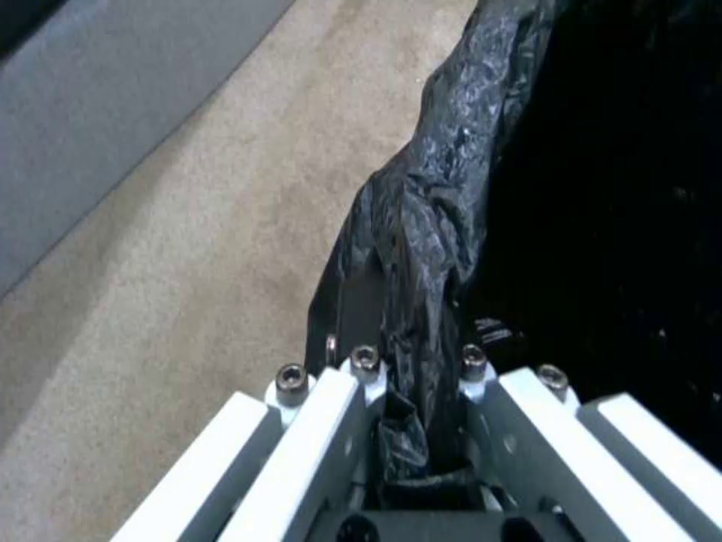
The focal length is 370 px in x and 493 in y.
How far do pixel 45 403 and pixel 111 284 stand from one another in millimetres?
118

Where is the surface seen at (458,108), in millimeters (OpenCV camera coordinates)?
(32, -41, 123)

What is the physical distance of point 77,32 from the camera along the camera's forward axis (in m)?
0.395

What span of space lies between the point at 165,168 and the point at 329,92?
0.278 m

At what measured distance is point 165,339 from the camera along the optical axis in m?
0.434

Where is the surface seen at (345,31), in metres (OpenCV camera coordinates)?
(-0.031, -0.346, 0.708)

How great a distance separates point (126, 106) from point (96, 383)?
266 mm

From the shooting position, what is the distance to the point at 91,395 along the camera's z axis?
1.317 feet

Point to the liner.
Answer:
(421,248)

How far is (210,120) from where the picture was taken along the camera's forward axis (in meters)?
0.585

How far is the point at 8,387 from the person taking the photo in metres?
0.398

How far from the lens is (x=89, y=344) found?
0.424 meters

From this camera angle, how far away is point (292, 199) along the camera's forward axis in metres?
0.534

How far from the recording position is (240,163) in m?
0.554

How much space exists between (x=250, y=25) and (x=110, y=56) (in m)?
0.257

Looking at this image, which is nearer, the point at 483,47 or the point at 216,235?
the point at 483,47

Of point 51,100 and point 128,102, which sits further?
point 128,102

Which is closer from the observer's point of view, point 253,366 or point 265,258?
point 253,366
